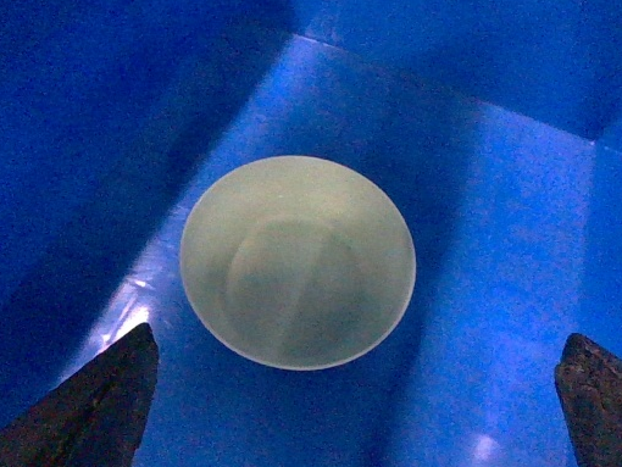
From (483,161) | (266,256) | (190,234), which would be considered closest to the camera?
(190,234)

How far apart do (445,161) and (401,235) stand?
11.5 centimetres

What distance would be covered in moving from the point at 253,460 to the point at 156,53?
247 mm

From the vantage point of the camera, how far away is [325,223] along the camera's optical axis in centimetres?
29.9

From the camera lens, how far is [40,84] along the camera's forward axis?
23.1 cm

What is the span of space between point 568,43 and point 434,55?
8.9cm

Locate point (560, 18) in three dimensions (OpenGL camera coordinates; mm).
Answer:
(157, 136, -310)

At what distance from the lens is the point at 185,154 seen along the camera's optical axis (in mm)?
326

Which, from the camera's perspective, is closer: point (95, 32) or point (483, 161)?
point (95, 32)

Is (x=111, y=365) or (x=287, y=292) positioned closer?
(x=111, y=365)

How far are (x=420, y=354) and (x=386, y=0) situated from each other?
0.796ft

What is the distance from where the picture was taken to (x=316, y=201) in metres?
0.29

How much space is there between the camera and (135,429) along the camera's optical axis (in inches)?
3.66

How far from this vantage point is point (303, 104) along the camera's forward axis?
361mm

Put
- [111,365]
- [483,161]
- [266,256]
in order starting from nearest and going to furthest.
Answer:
1. [111,365]
2. [266,256]
3. [483,161]

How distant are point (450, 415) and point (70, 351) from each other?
0.661 feet

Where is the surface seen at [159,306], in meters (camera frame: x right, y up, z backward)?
(-0.084, -0.040, -0.270)

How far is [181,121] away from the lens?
1.113ft

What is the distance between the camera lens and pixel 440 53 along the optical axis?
363mm

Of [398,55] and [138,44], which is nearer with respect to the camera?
[138,44]

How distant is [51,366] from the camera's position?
0.25 metres

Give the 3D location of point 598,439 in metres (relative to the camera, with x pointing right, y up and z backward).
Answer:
(0.052, -0.037, -0.088)

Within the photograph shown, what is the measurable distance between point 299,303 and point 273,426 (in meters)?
0.07
